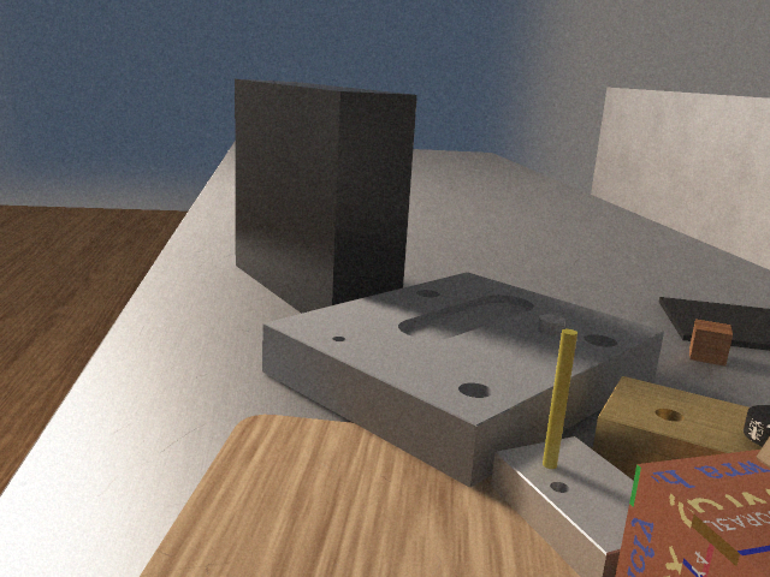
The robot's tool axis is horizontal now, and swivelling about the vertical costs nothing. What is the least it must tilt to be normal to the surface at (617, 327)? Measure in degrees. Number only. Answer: 90
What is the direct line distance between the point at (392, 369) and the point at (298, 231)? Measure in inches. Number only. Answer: 6.4
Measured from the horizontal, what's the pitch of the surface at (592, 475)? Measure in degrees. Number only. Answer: 0
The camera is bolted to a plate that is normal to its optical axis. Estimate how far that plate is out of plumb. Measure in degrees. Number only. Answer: 17
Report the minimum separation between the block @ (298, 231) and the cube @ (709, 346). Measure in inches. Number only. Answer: 6.9
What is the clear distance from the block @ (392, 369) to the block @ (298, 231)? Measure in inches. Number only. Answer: 0.4
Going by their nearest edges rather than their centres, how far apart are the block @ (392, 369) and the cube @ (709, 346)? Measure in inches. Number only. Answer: 1.8
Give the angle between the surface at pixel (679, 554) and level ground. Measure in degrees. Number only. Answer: 90
